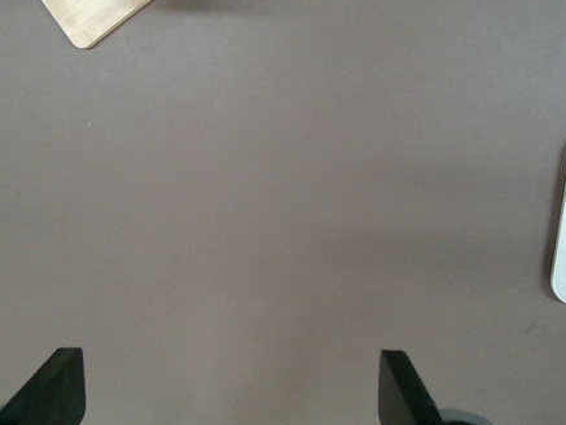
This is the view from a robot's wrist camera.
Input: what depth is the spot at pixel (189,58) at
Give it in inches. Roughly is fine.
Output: 24 inches, roughly.
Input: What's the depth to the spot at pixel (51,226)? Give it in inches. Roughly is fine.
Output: Depth: 26 inches.
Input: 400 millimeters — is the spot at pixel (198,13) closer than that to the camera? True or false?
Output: false
